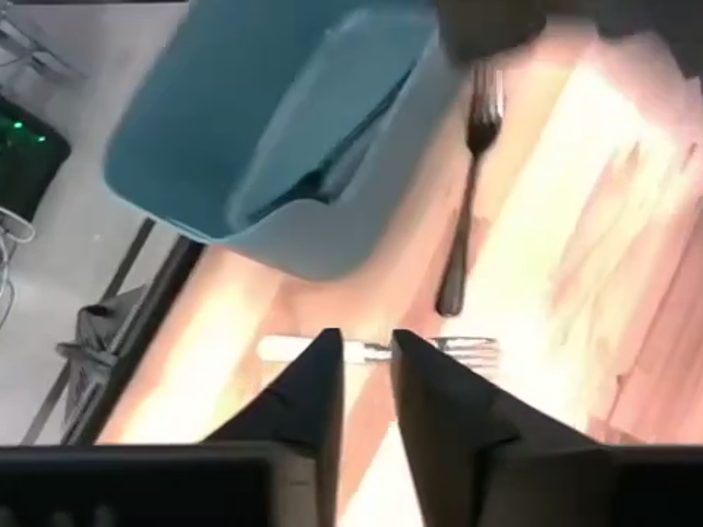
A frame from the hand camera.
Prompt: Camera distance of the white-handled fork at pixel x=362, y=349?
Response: Roughly 31.6 cm.

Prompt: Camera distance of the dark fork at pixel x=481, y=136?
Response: Roughly 33.5 cm.

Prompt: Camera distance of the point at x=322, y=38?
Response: Roughly 42.8 cm.

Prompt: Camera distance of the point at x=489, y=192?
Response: Roughly 31.9 cm.

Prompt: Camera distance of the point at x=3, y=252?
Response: Roughly 217.4 cm.

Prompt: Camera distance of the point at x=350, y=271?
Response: Roughly 33.6 cm.

